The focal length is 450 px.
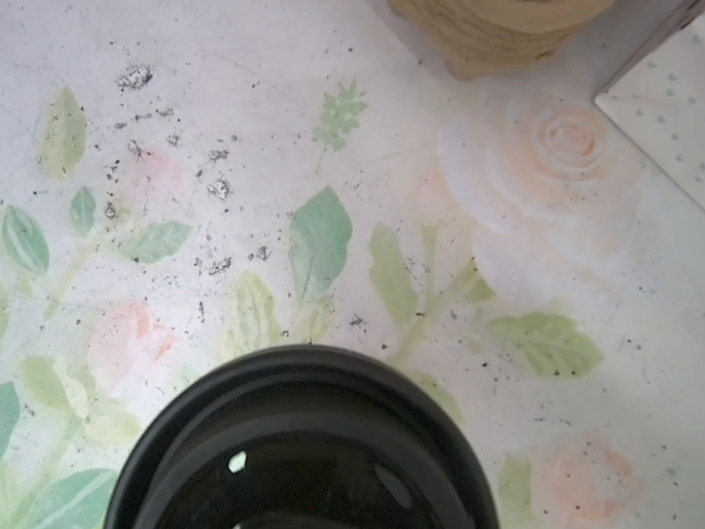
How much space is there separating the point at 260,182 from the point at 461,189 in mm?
99

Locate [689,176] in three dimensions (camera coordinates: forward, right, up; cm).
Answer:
(23.0, 15.1, 3.6)

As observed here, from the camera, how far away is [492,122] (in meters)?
0.237

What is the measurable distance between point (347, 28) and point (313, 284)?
0.405 feet

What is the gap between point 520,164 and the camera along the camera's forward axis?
23.5 centimetres

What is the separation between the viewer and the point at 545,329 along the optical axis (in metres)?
0.224

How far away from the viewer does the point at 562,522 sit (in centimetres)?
21.0

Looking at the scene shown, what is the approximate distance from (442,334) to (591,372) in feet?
0.231

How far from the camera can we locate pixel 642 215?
0.236 meters

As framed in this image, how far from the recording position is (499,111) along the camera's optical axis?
0.783ft

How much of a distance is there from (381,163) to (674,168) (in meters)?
0.134

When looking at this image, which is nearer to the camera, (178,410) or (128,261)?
(178,410)

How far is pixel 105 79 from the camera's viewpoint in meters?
0.225

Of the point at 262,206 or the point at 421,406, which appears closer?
the point at 421,406

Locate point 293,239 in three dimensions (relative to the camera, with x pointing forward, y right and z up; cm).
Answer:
(22.0, -3.0, 1.0)

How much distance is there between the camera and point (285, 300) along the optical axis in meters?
0.215

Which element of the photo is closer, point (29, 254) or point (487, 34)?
point (487, 34)
